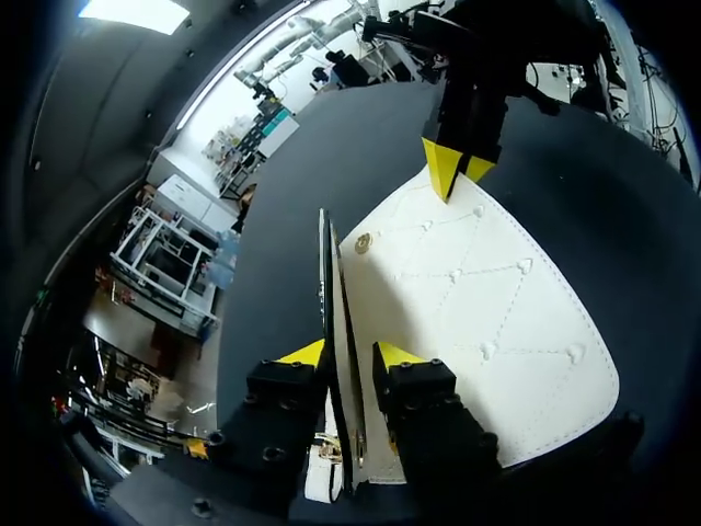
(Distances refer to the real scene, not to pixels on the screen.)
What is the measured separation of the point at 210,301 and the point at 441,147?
3841mm

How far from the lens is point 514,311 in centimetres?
8.8

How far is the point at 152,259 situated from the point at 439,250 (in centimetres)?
405.5

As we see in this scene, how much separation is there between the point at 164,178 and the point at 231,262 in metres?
3.155

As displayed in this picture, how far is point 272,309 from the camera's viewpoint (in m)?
0.334

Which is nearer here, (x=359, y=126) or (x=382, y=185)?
(x=382, y=185)

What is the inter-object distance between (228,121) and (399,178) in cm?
557.2

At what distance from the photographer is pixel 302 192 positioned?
0.505 meters

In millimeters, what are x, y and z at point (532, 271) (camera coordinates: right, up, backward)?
(87, -5, -86)

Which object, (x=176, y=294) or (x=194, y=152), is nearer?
(x=176, y=294)

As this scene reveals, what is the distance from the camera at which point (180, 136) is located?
3798 mm

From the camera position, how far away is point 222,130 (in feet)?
13.476

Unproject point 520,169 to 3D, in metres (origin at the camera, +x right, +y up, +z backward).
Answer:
(0.162, 0.087, -0.164)

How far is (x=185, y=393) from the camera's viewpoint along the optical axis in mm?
2702

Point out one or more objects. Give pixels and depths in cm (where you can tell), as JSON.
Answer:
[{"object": "gold snap", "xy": [362, 244]}, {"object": "quilted white panel", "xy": [493, 308], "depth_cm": 9.7}]

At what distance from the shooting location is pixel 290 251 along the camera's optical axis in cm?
38.7

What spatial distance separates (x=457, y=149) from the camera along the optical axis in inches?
4.88

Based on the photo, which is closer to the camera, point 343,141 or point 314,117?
point 343,141
